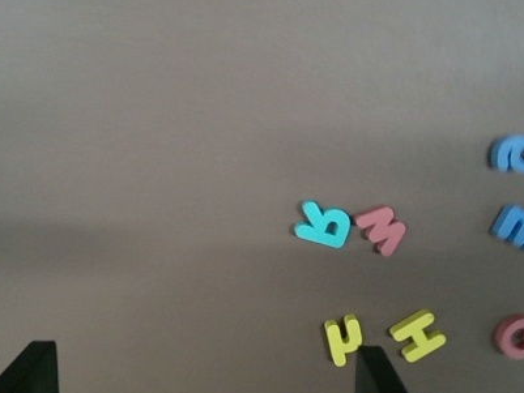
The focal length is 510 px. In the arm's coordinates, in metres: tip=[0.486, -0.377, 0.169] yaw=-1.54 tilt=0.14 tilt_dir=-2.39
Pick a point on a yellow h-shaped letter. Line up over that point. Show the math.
Yellow h-shaped letter: pixel (410, 328)
Spot straight below the gripper: (199, 222)
Gap right in the image ≈ 0.147 m
Gap up in the image ≈ -0.084 m
Image right, in the arm's axes = (cos(yaw), sin(yaw)) = (cos(-1.54), sin(-1.54)) = (0.031, -1.000)
Image up, in the arm's axes = (-sin(yaw), cos(yaw)) = (1.000, 0.031)
Move = gap right × image right + gap up × image up = 0.147 × (0.031, -1.000) + (-0.084) × (1.000, 0.031) = (-0.079, -0.150) m
Target = tip + move = (0.486, -0.377) + (-0.079, -0.150) = (0.407, -0.527) m
Distance to move = √((-0.079)² + (-0.150)²) = 0.170 m
Lined up to begin with (within 0.02 m)? 0.170 ≥ 0.02, so no
